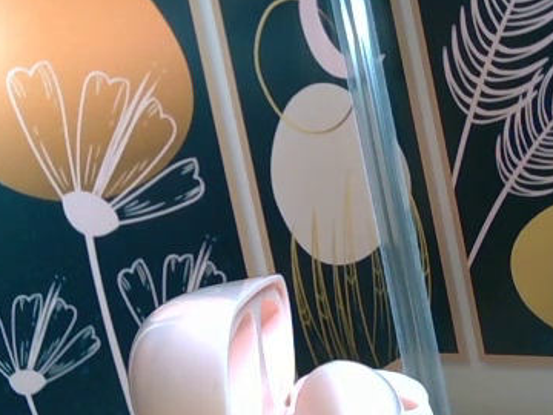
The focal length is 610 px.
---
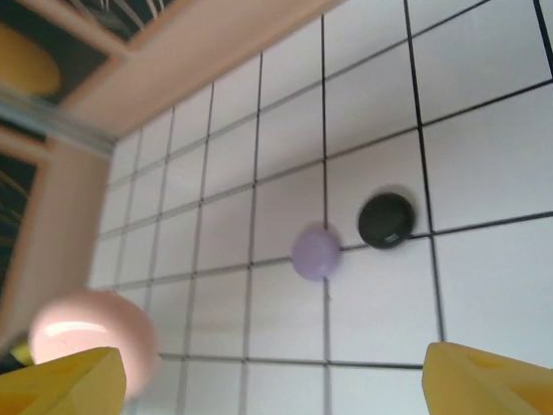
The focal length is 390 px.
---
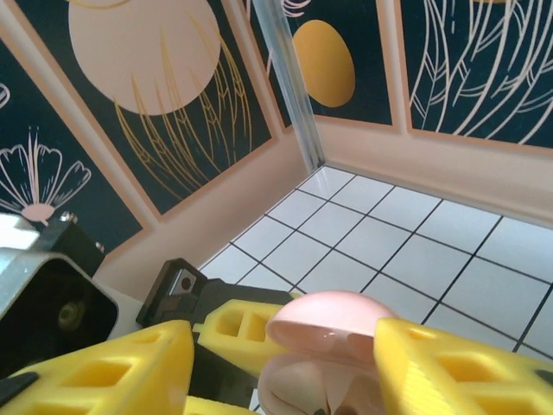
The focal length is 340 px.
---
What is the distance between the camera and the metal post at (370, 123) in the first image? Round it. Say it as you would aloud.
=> eighty-eight centimetres
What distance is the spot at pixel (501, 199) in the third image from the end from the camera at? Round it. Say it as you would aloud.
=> seventy-eight centimetres
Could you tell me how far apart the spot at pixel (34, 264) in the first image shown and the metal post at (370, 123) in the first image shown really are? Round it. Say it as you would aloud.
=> fifty-one centimetres
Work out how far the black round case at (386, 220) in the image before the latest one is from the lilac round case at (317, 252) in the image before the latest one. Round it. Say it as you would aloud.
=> seven centimetres
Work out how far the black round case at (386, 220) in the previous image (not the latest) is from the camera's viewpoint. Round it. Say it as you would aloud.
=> thirty-two centimetres
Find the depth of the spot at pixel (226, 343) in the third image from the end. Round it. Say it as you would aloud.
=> seven centimetres
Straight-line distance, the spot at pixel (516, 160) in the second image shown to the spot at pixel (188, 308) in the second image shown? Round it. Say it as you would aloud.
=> thirty-eight centimetres
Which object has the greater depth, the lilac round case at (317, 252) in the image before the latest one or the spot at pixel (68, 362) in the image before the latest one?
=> the lilac round case at (317, 252) in the image before the latest one
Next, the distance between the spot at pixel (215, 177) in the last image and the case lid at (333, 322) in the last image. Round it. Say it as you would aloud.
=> sixty-six centimetres
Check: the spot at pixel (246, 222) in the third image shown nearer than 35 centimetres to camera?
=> nope
